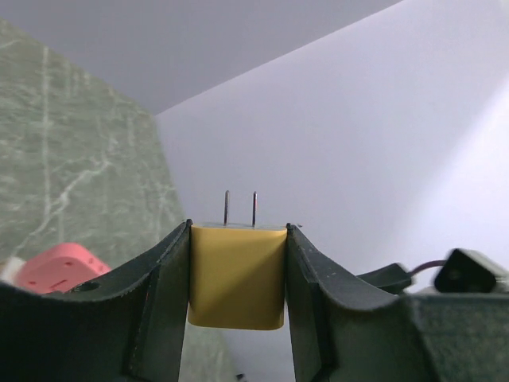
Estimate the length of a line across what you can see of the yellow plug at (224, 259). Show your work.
Actual span ≈ 3.8 cm
Endpoints: (191, 258), (283, 262)
Apparent span = √((283 − 191)² + (262 − 258)²) = 92 px
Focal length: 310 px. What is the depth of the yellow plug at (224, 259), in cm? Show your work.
Depth = focal length × actual span / apparent span = 310 × 3.8 / 92 = 12.8 cm
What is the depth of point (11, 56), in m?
0.429
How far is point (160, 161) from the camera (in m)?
0.763
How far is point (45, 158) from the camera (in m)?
0.418
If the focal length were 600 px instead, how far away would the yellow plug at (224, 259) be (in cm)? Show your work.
Depth = focal length × actual span / apparent span = 600 × 3.8 / 92 = 24.8 cm
